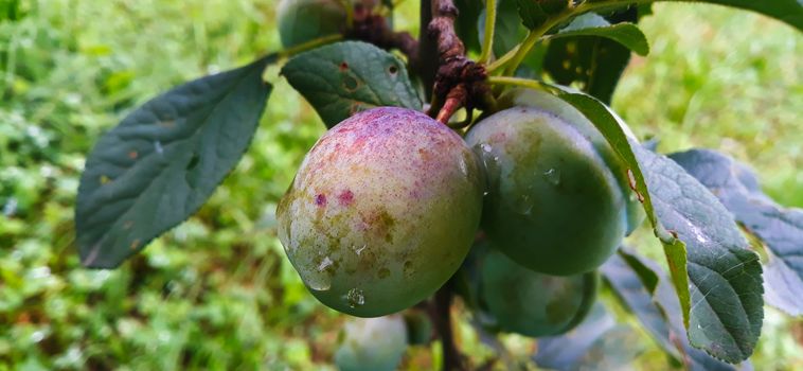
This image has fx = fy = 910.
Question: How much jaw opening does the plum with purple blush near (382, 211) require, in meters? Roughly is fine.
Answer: About 0.04 m.

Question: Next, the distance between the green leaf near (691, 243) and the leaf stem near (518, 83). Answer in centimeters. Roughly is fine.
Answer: About 5 cm.

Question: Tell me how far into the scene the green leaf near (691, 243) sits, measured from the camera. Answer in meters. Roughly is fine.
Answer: Depth: 0.16 m.

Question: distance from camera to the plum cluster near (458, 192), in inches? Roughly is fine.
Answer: 6 in, roughly.

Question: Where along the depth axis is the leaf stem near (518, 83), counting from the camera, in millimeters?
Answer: Maybe 185 mm.

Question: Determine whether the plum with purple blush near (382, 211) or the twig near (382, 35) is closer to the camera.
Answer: That's the plum with purple blush.

